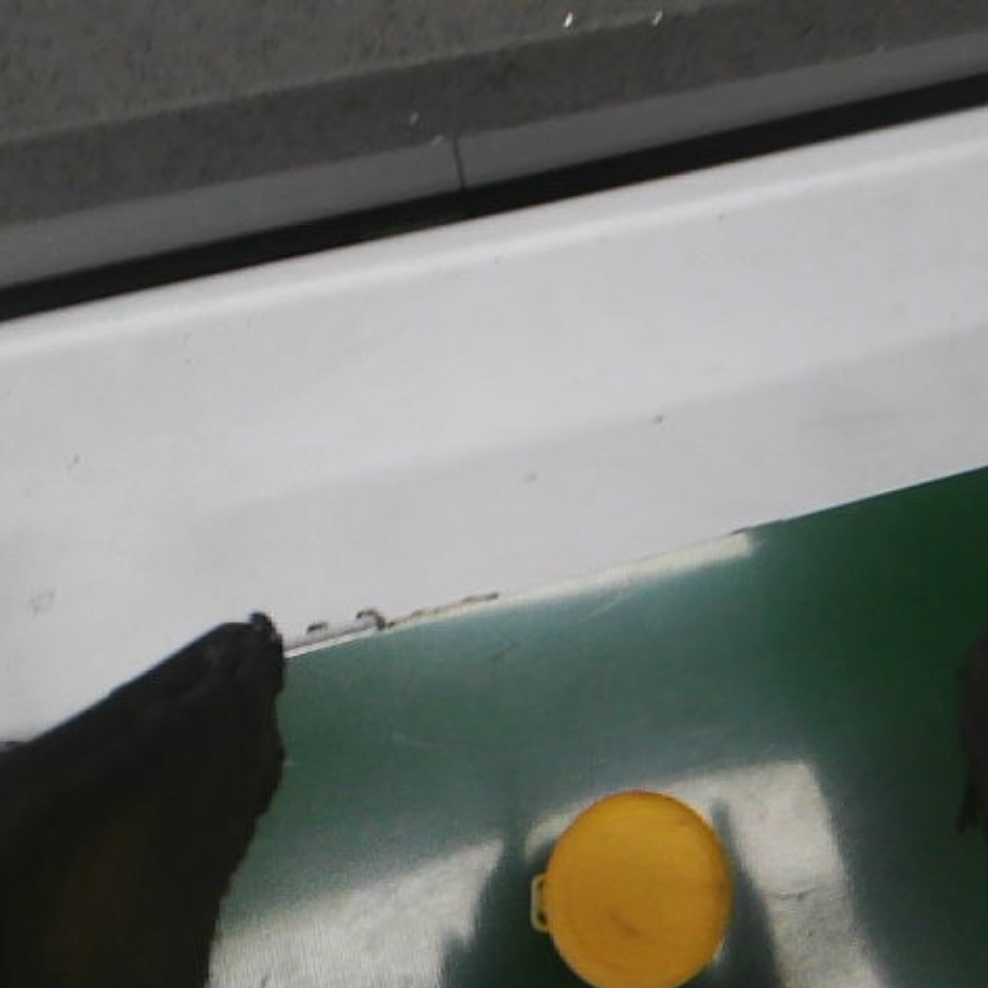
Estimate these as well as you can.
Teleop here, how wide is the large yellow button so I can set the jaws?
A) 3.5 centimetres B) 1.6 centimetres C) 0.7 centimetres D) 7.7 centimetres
A) 3.5 centimetres
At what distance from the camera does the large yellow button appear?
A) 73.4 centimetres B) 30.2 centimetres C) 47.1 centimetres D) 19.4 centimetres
D) 19.4 centimetres
